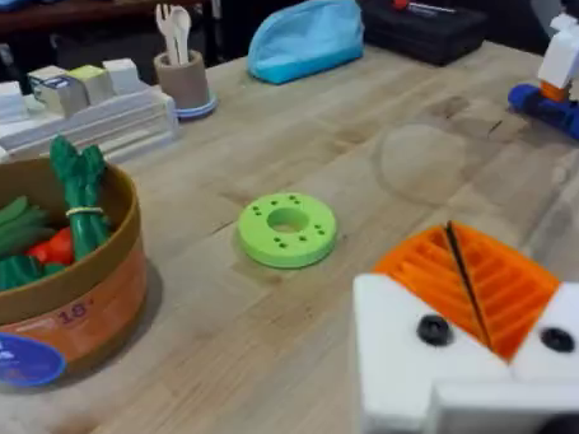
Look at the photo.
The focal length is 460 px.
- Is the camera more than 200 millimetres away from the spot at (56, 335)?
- yes
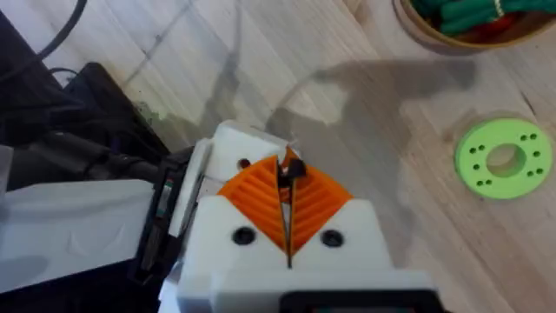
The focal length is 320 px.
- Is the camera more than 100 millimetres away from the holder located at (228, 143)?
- yes
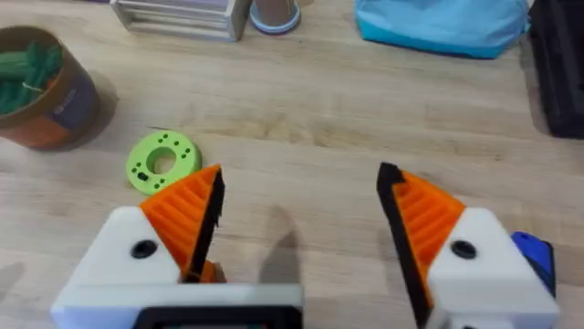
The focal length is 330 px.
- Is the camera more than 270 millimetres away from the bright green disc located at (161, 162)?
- yes
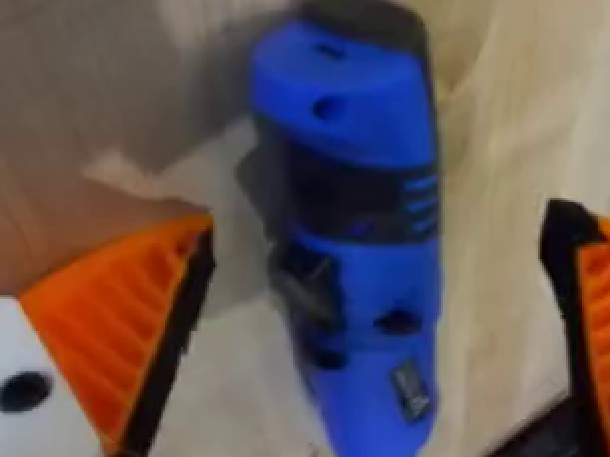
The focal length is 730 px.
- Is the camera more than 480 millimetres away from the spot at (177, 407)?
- no
